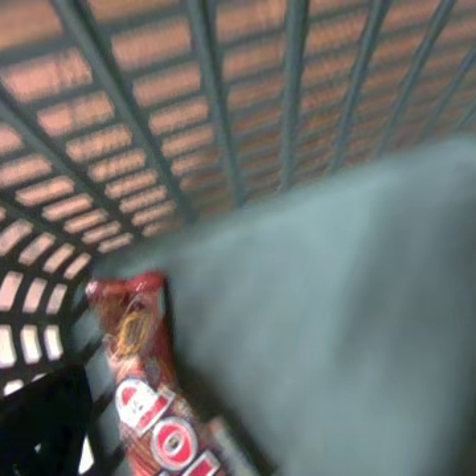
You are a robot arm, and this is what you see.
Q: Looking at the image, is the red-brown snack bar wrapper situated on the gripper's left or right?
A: With respect to the fingers, the red-brown snack bar wrapper is located on the left.
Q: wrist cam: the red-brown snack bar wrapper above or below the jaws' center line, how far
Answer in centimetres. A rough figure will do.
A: In tool coordinates, the vertical delta from the gripper's pointing axis to the red-brown snack bar wrapper is 16 cm down.
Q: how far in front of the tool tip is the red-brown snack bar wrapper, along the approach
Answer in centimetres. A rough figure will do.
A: The fingertips would come level with the red-brown snack bar wrapper after a forward move of 11 cm.
